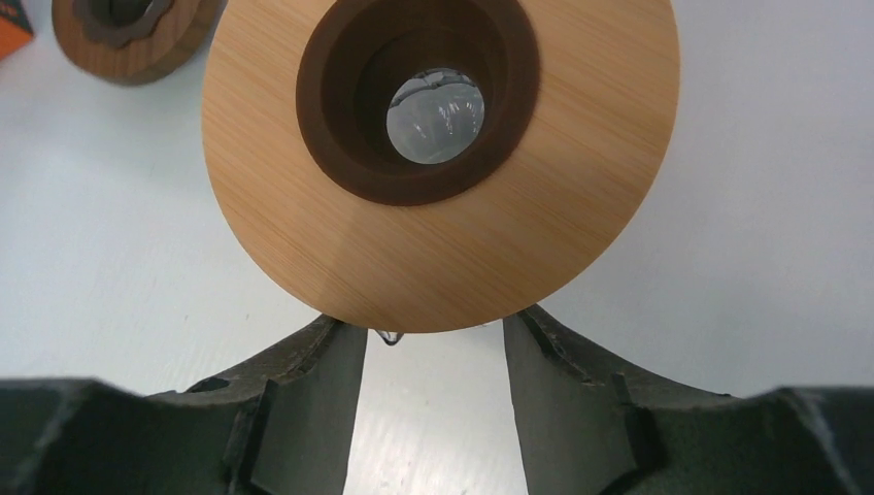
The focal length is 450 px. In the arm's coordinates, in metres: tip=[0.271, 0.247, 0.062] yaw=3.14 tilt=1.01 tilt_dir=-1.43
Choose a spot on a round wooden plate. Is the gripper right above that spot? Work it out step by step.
Round wooden plate: pixel (413, 248)
Where the gripper would land: (436, 297)
Error right in the picture: about 0.006 m (measured parallel to the ground, though from here the point appears left of the landing spot)
Error up in the picture: about 0.012 m
Picture right, in the arm's axes = (cos(yaw), sin(yaw)) = (cos(3.14), sin(3.14)) = (-1.000, 0.002)
Picture up, in the arm's axes = (-sin(yaw), cos(yaw)) = (-0.002, -1.000)
Move = error right * picture right + error up * picture up = 0.006 * (-1.000, 0.002) + 0.012 * (-0.002, -1.000) = (-0.006, -0.012) m
New position = tip + move = (0.271, 0.247) + (-0.006, -0.012) = (0.265, 0.235) m
Length of the move = sqrt((-0.006)^2 + (-0.012)^2) = 0.013 m
Lined up (within 0.02 m)? 0.013 < 0.02, so yes
